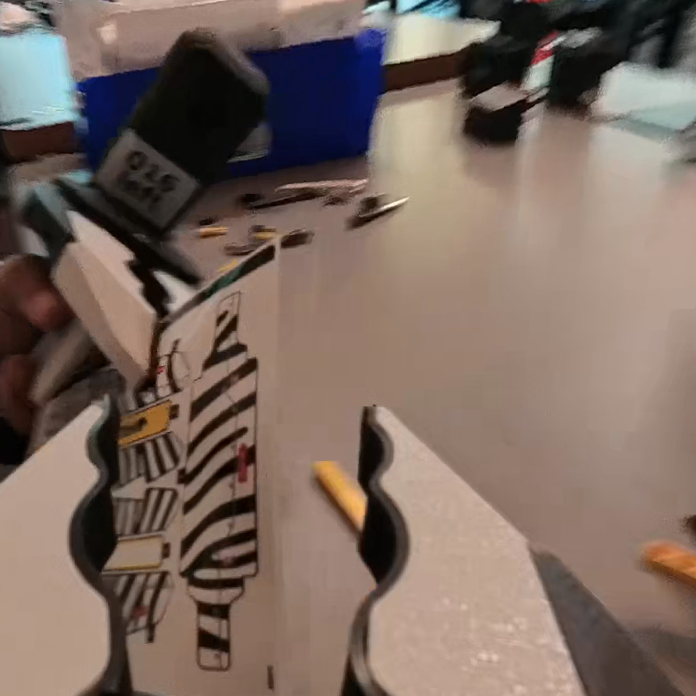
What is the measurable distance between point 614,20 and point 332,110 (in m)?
0.358

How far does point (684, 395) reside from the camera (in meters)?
0.329

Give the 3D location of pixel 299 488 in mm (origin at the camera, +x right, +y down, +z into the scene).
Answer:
(-23, 63, 270)

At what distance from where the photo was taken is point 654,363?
35.3cm

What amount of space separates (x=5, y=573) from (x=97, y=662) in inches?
0.85

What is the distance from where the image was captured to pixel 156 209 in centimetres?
30.5

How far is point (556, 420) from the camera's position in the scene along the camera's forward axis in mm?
313

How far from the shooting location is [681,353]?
36.1cm

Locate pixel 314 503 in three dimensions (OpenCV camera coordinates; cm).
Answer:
(-1.6, 6.8, 26.3)

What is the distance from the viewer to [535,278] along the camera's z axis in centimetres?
44.0

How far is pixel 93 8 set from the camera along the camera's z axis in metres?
0.580

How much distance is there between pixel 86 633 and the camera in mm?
67

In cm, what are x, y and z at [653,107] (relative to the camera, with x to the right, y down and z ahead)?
(30.2, -23.4, 77.1)

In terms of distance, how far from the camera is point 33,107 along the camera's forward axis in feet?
2.729
